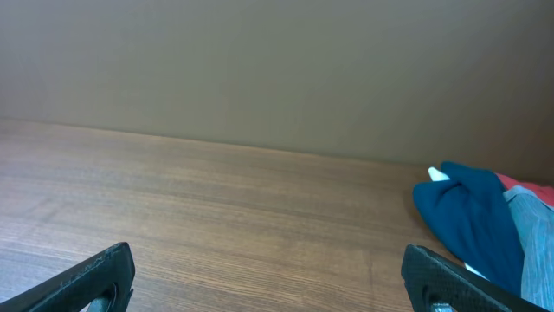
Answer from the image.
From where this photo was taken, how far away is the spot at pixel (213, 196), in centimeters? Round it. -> about 46 cm
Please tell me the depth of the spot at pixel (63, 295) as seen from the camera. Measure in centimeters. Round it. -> about 6 cm
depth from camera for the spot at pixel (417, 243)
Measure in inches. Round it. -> about 15 in
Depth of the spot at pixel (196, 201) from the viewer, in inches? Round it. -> about 18 in
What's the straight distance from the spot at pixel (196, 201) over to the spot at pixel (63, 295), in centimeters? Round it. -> about 39 cm
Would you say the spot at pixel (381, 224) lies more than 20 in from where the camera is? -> no
